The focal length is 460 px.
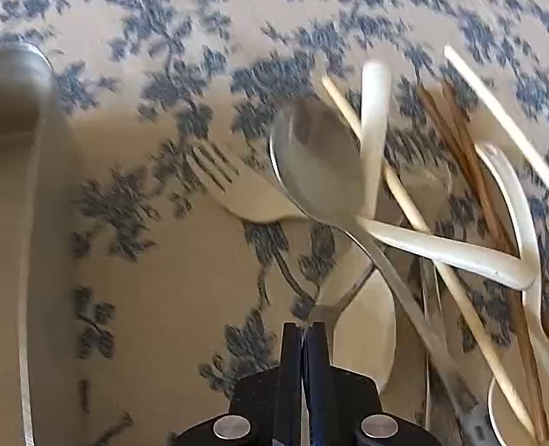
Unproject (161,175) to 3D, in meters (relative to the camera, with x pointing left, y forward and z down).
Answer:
(0.051, 0.200, -0.021)

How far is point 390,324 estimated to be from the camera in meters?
0.17

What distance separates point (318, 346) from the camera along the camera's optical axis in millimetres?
108

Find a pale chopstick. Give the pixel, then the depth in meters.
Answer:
(407, 202), 0.198 meters

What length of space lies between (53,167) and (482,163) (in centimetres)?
20.3

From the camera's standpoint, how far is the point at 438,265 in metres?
0.18

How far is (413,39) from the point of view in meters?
0.27

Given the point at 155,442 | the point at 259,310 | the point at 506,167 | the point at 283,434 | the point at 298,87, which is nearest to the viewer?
the point at 283,434

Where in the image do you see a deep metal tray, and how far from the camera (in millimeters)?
(32,193), 127 millimeters

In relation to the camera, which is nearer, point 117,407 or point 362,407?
point 362,407

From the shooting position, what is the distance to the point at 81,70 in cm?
22.8

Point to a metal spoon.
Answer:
(317, 163)

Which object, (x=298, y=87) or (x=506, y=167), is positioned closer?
(x=506, y=167)

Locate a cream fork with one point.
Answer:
(238,181)

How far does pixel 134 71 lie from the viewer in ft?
0.76

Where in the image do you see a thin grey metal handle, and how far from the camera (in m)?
(343,293), 0.182 m

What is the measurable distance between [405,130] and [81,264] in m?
0.17

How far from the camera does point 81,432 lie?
139 millimetres

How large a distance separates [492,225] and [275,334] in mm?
119

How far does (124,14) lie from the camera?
254mm

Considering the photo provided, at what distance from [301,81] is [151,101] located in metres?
0.08

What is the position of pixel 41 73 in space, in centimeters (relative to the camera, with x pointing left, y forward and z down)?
(9.6, 16.2, -6.1)
